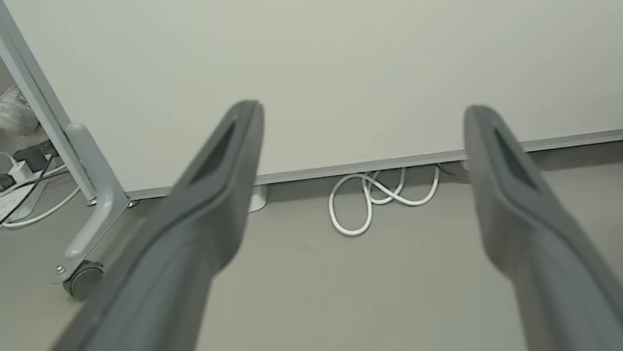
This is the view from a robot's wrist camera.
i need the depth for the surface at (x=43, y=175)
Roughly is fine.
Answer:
Estimated at 138 centimetres.
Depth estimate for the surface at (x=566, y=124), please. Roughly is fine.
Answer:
Maybe 74 centimetres.
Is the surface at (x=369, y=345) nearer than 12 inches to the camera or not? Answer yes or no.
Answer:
No.
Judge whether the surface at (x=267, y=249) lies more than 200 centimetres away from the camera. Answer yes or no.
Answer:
No.
